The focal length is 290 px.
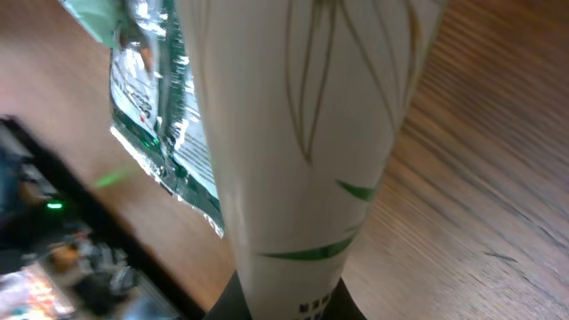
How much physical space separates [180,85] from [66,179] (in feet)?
1.15

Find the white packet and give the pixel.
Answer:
(302, 133)

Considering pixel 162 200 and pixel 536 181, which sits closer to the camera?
pixel 536 181

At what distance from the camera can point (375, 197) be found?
0.458 feet

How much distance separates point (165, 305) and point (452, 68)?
0.40 meters

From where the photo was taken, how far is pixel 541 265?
11.1cm

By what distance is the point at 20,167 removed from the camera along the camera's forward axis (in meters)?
0.41

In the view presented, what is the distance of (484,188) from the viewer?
0.361 ft

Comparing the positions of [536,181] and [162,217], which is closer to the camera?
[536,181]

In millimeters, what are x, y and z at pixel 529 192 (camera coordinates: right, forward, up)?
(89, 102, -12)

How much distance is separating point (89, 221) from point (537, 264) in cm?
46.5

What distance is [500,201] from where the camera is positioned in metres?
0.11

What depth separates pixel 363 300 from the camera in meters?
0.18

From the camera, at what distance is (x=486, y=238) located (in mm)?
118

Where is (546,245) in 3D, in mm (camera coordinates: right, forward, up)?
(99, 107, -32)

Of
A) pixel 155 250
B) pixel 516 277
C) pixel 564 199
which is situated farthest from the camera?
pixel 155 250

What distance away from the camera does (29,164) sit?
41.4cm

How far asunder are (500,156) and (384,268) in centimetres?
8.4
